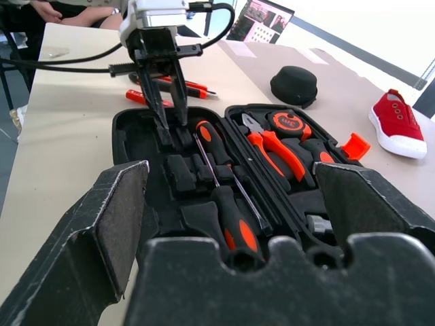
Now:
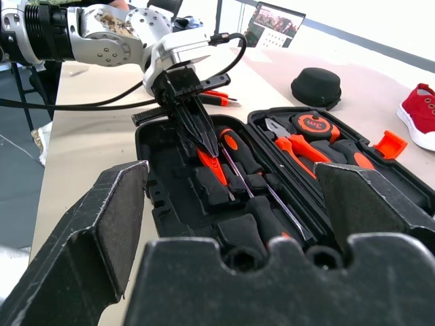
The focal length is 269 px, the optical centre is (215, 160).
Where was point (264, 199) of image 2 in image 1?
[228, 189]
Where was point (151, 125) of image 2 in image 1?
[130, 113]
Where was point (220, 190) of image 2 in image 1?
[188, 178]
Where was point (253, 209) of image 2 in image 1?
[216, 197]
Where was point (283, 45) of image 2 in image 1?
[271, 41]
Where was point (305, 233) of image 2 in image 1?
[262, 222]
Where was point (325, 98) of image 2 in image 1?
[301, 97]
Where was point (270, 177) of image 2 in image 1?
[237, 169]
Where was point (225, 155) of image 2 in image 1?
[199, 146]
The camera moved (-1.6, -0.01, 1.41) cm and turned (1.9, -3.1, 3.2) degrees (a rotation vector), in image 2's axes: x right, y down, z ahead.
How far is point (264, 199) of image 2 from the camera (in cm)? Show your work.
Match in image 1: (228, 189)
Lens distortion: small
Corrected for the turn = (228, 189) rotated by (-1.9, 3.1, -3.2) degrees = (245, 197)
Disparity in x = 245 - 264 = -19 px
Pixels from centre = 245 - 215 = 30 px
Depth = (focal length · move right - pixels from centre · move ahead) / disparity = (269 · (-1.6) - 30 · 1.41) / (-19) = (-430.4 - 42.3) / (-19) = -472.7 / (-19) = 24.9 cm
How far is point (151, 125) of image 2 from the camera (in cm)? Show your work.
Match in image 1: (130, 113)
Lens distortion: small
Corrected for the turn = (130, 113) rotated by (-1.9, 3.1, -3.2) degrees = (144, 127)
Disparity in x = 144 - 151 = -7 px, too small to triangulate
Estimated depth ≈ 30.9 cm
